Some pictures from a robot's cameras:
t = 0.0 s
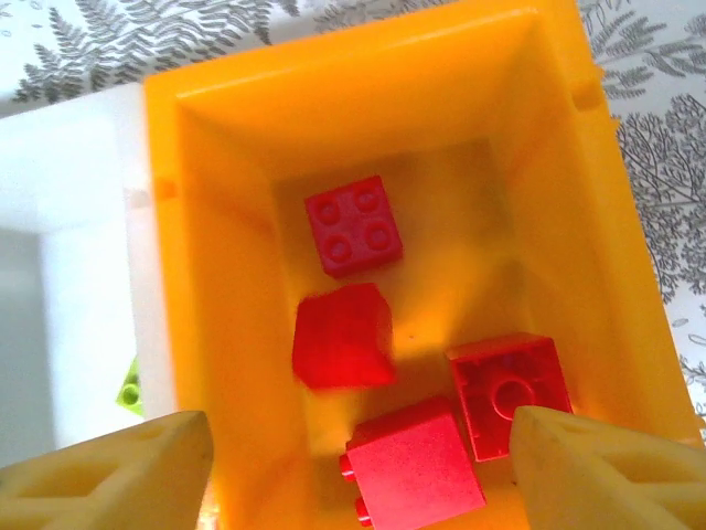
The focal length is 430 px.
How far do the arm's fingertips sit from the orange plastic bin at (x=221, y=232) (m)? 0.074
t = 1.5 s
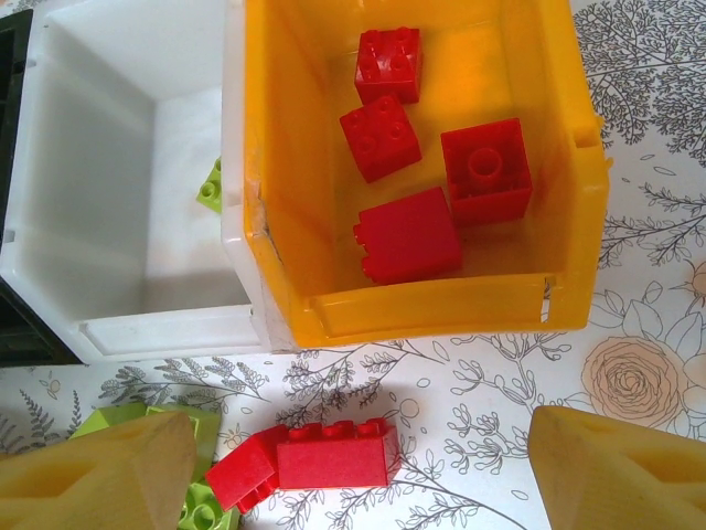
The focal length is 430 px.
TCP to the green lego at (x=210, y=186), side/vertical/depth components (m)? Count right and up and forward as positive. [-0.080, 0.011, 0.162]
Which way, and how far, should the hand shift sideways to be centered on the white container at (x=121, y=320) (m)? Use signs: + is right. -0.113
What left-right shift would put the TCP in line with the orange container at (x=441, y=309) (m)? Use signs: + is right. 0.033
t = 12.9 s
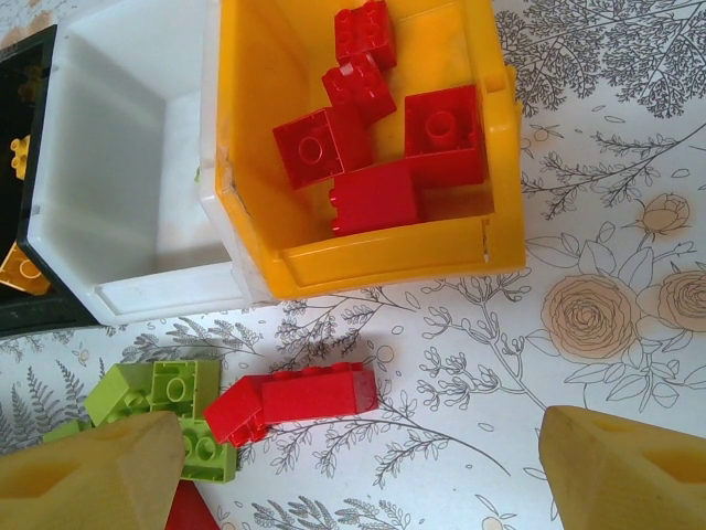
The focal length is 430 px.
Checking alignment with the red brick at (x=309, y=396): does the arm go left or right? left
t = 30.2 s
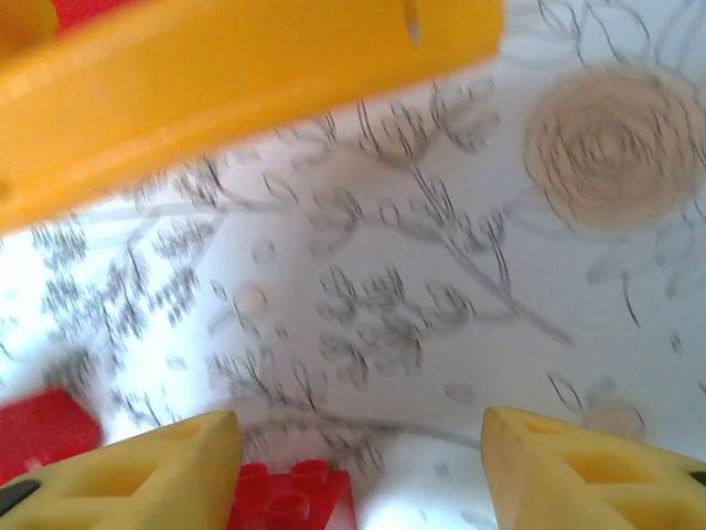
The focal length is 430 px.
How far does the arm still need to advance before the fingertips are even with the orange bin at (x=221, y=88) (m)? 0.016
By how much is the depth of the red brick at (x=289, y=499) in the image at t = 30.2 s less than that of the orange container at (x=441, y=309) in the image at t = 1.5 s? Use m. 0.078
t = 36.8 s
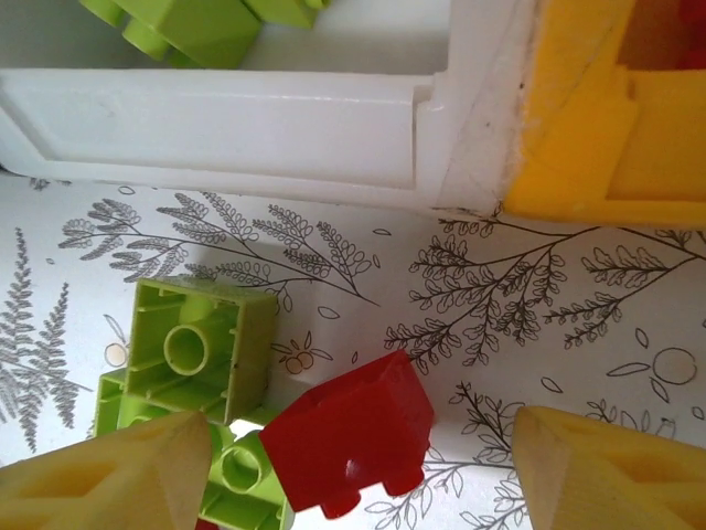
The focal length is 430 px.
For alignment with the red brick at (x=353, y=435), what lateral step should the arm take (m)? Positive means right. -0.002
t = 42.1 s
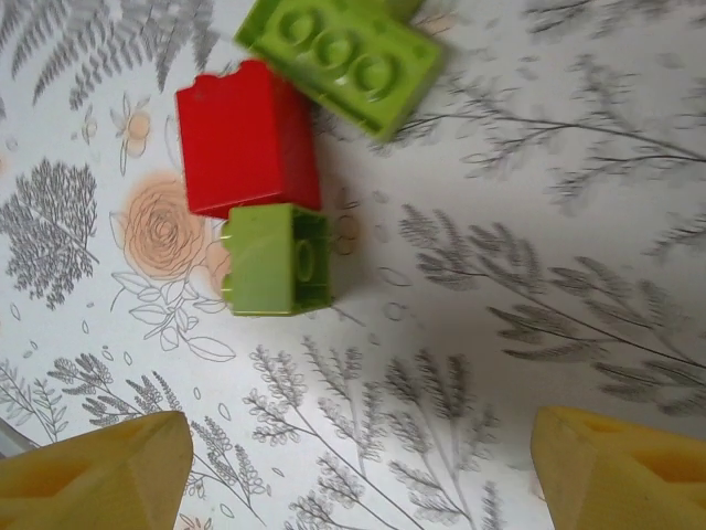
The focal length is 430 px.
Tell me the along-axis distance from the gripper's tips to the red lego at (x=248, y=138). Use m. 0.057
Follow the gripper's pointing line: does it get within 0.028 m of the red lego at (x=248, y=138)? no
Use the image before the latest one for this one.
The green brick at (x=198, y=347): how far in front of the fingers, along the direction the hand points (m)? 0.025
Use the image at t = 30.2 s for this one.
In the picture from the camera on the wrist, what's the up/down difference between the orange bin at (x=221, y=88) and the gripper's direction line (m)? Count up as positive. 0.068
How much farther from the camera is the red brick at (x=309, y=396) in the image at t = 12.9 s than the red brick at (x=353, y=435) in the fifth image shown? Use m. 0.110
